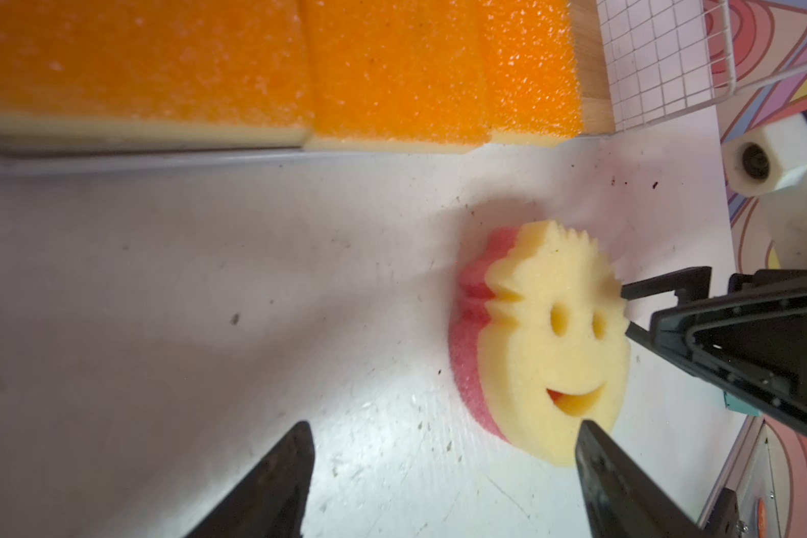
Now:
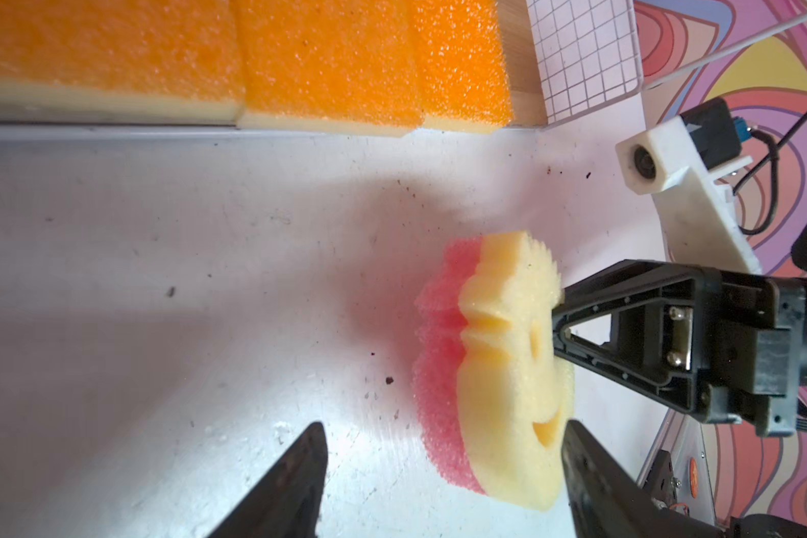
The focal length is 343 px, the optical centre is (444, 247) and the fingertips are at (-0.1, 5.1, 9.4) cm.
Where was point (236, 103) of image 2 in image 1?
[304, 129]
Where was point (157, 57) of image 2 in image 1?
[230, 86]
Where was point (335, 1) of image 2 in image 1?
[404, 13]
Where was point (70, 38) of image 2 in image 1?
[148, 71]
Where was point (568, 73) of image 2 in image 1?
[642, 76]
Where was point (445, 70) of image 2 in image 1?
[514, 81]
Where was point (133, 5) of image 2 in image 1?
[208, 33]
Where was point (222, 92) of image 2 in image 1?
[291, 118]
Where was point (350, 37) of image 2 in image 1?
[419, 52]
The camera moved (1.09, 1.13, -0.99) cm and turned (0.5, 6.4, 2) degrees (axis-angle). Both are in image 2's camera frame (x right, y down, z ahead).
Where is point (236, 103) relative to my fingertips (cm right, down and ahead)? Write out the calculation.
In image 1: (304, 129)
Lens distortion: small
Corrected for the turn = (304, 129) rotated by (-0.5, -6.4, -2) degrees = (253, 132)
Parallax in y = 132 - 103 = 29 px
Pixels from centre = 132 - 247 = -115 px
Depth = (focal length * move down - pixels from centre * move ahead) / parallax = (343 * 1.13 - (-115) * (-0.99)) / 29 = (387.59 - 113.85) / 29 = 273.74 / 29 = 9.4 cm
Right of the camera ≈ -5.7 cm
Down from the camera ≈ -3.7 cm
From the fingertips = (right, down, depth) - fingertips = (-5.7, -3.7, 9.4) - (-0.1, 5.1, 9.4) = (-5.6, -8.8, 0.0) cm
Would closing now pinch that exact spot? no
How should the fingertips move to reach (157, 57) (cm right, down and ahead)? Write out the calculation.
In image 1: (230, 86)
Lens distortion: small
Corrected for the turn = (230, 86) rotated by (-0.5, -6.4, -2) degrees = (167, 85)
Parallax in y = 85 - 57 = 28 px
Pixels from centre = 85 - 247 = -162 px
Depth = (focal length * move down - pixels from centre * move ahead) / parallax = (343 * 1.13 - (-162) * (-0.99)) / 28 = (387.59 - 160.38) / 28 = 227.21 / 28 = 8.1 cm
Right of the camera ≈ -6.8 cm
Down from the camera ≈ -4.2 cm
From the fingertips = (right, down, depth) - fingertips = (-6.8, -4.2, 8.1) - (-0.1, 5.1, 9.4) = (-6.7, -9.3, -1.3) cm
Would closing now pinch that exact spot? no
